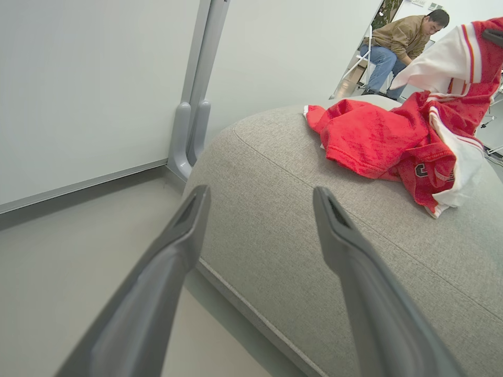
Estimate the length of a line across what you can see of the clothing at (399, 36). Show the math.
Real size ≈ 38.4 cm
Edge pixels: (396, 21), (404, 57)
Size in the image = √((404 − 396)² + (57 − 21)²) = 37 px
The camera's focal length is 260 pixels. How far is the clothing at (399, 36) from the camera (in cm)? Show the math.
Depth = focal length × real size ÷ size in the image = 260 × 38.4 ÷ 37 = 269.8 cm
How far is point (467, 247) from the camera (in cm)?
28.3
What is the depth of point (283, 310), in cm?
34.5
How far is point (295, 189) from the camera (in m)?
0.32
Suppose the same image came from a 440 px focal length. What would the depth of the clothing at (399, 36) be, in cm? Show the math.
Depth = focal length × real size ÷ size in the image = 440 × 38.4 ÷ 37 = 456.6 cm
